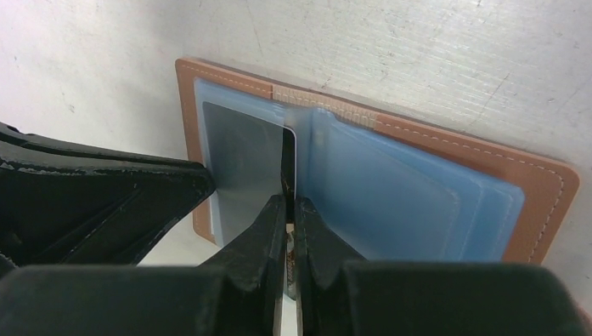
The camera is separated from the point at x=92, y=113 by 10.0 in.
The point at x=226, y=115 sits 6.5 in from the camera.
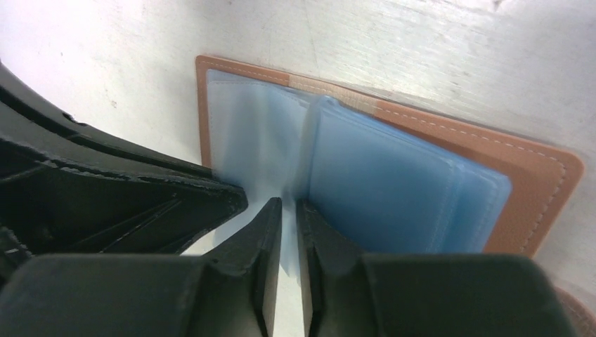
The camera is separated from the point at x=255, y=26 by 5.3 in.
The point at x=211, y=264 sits 1.5 in from the camera.
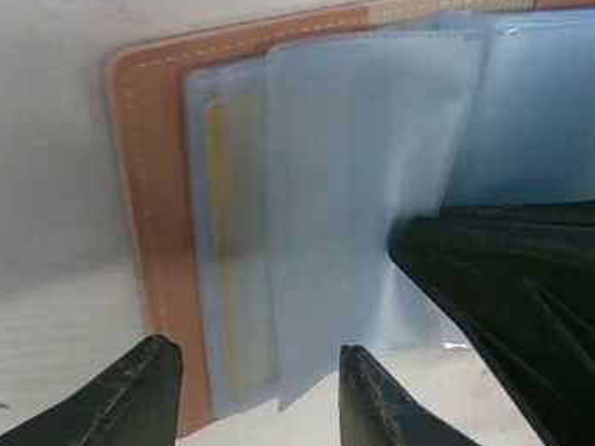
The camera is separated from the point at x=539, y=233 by 6.7 in.
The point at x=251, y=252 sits 7.0 in from the camera.
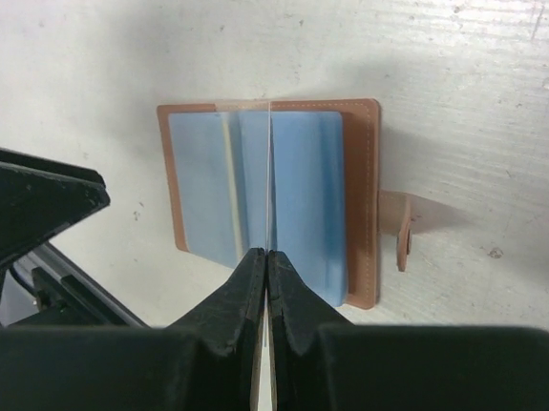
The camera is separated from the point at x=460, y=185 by 6.7 in.
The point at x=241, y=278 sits 4.3 in from the camera.
